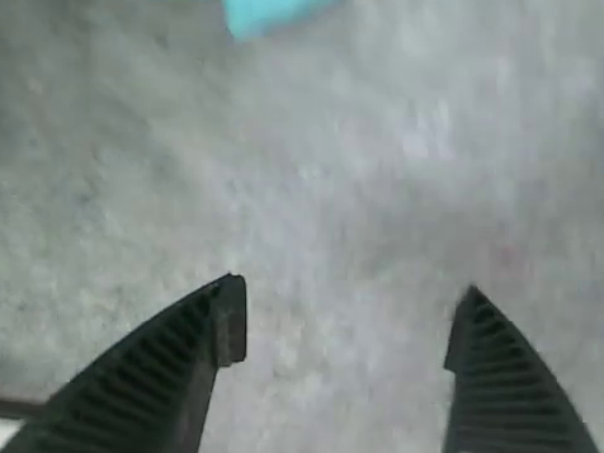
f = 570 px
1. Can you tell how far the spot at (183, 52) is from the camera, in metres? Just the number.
0.152
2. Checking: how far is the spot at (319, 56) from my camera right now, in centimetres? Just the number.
15.2
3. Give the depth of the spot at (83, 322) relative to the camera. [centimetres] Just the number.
19.9
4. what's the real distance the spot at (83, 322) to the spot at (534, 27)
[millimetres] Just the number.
168
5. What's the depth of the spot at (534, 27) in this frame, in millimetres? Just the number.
148
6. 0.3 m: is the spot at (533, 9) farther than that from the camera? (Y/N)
N
